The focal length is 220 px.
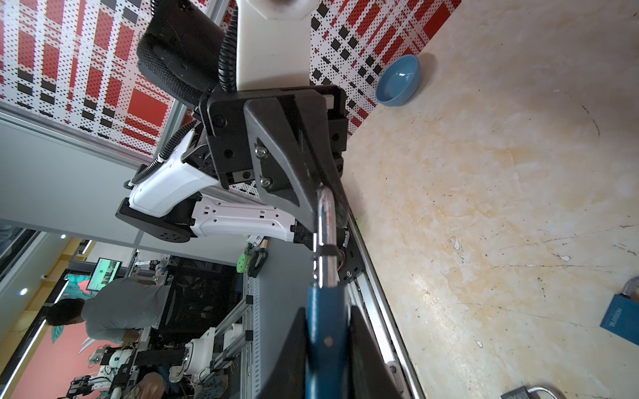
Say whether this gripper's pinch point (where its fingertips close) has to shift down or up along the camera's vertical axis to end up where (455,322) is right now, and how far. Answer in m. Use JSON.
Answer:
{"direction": "down", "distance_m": 0.123}

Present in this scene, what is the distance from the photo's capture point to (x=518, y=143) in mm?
335

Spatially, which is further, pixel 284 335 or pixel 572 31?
pixel 284 335

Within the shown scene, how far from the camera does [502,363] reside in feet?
0.896

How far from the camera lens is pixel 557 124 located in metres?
0.306

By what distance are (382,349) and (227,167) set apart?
1.298 ft

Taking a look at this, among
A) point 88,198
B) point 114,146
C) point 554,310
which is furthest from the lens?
point 88,198

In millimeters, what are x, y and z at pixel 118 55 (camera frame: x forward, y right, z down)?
(488, -448, -286)

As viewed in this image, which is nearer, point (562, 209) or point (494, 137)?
point (562, 209)

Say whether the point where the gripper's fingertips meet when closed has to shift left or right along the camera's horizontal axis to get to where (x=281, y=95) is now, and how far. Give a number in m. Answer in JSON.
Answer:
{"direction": "left", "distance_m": 0.025}

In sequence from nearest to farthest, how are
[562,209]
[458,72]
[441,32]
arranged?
1. [562,209]
2. [458,72]
3. [441,32]

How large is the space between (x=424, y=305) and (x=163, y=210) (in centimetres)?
44.7

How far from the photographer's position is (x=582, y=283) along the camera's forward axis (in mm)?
245

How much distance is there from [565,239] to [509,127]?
0.561 feet

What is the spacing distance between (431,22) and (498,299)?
62.4 cm

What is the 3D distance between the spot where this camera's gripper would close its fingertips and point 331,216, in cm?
4.3

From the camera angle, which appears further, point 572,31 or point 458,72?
point 458,72

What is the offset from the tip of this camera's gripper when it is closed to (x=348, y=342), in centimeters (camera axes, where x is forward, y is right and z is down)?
(-2.1, 0.9, -0.5)

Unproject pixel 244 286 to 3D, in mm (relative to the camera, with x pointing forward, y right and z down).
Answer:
(908, -323, 347)

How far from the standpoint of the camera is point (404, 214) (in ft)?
1.459

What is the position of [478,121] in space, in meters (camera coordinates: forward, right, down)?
(0.392, 0.270, -0.121)

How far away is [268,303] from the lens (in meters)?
0.717

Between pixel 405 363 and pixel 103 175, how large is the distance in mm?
870

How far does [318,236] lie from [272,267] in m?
0.741

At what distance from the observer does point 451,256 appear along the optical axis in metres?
0.355

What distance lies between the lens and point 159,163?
32.5cm

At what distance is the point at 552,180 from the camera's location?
0.956 ft
